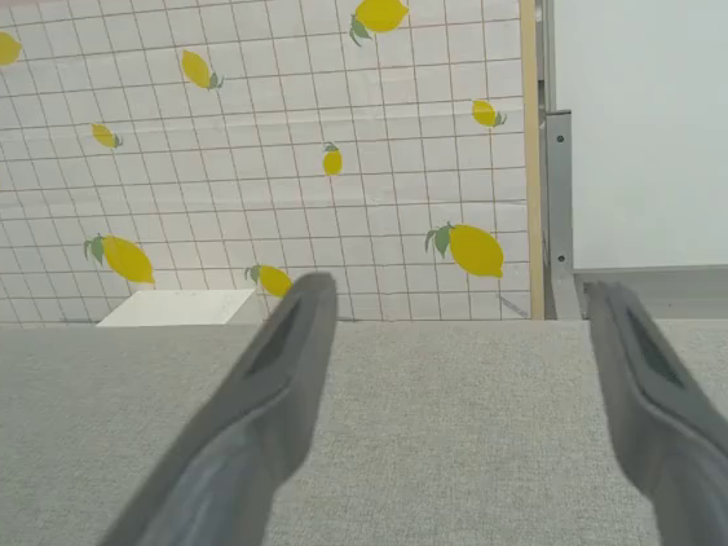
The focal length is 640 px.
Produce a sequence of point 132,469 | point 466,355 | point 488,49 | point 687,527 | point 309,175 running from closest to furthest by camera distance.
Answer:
point 687,527
point 132,469
point 466,355
point 488,49
point 309,175

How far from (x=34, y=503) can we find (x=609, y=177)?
0.945 m

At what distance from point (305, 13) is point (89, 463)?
0.681m

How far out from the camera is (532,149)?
0.880 metres

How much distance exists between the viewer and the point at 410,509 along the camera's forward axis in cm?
31.6

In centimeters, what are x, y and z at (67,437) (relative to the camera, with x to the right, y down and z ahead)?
(-17.5, 9.8, 40.9)

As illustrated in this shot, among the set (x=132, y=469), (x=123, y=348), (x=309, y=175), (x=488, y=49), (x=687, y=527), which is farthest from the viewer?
(x=309, y=175)

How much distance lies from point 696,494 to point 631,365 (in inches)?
0.82

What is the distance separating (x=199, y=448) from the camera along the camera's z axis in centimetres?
8.0

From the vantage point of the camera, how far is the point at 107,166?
1.059 m

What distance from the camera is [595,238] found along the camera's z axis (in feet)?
3.597

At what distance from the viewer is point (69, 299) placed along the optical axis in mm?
1204

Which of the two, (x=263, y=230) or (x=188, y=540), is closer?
(x=188, y=540)

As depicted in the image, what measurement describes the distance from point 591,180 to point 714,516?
3.492 feet

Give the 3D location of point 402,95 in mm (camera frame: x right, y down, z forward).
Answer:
(57, -252, 893)

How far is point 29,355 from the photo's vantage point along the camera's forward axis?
0.529 metres

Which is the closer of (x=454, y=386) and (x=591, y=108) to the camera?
(x=454, y=386)

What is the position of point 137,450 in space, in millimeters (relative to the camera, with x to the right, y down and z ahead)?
(-127, 101, 389)

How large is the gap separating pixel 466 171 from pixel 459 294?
204 mm

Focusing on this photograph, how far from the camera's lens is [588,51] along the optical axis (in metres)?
0.959

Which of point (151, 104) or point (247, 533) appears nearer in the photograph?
point (247, 533)

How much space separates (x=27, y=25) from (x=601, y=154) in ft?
2.994

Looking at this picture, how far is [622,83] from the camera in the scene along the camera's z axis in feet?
3.177
